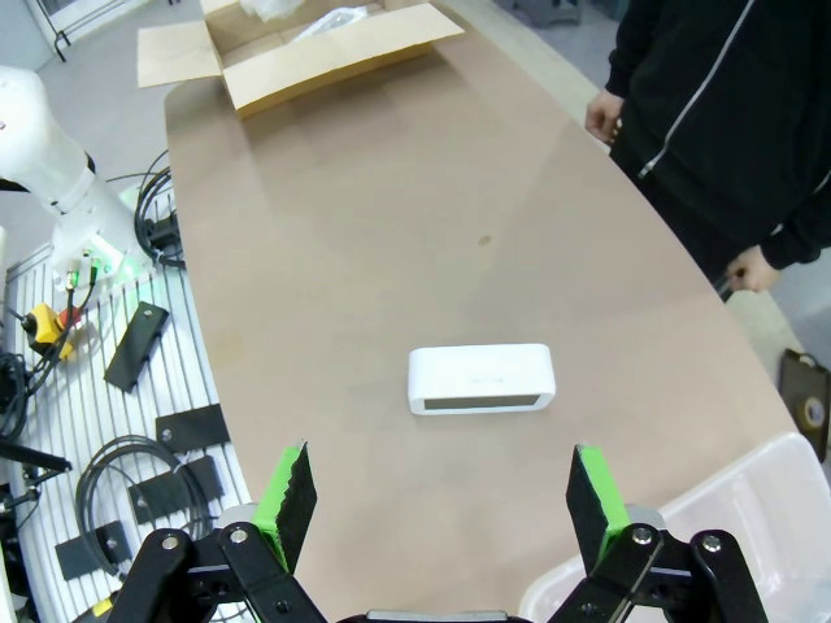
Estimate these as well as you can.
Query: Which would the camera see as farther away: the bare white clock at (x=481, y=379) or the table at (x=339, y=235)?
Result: The table
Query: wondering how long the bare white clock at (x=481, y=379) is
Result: Approximately 13.3 centimeters
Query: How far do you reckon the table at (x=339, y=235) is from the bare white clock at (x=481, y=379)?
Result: Approximately 27.3 centimeters
